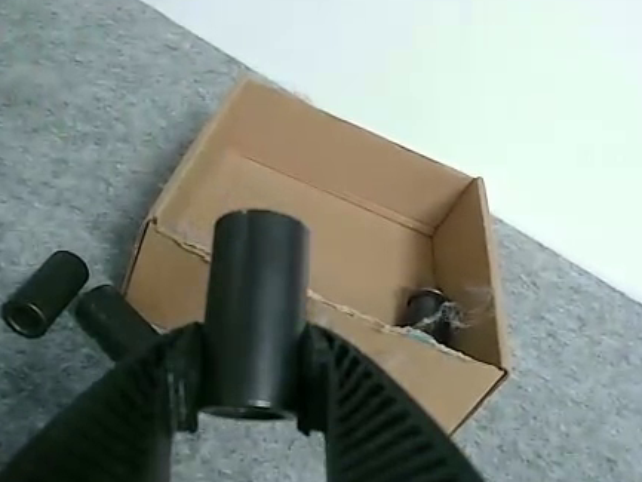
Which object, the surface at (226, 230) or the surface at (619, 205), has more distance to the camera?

The surface at (619, 205)

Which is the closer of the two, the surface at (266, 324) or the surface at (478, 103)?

The surface at (266, 324)

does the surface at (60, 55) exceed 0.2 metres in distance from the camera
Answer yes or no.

Yes

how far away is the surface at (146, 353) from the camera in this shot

0.116 metres

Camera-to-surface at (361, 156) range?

0.387 metres

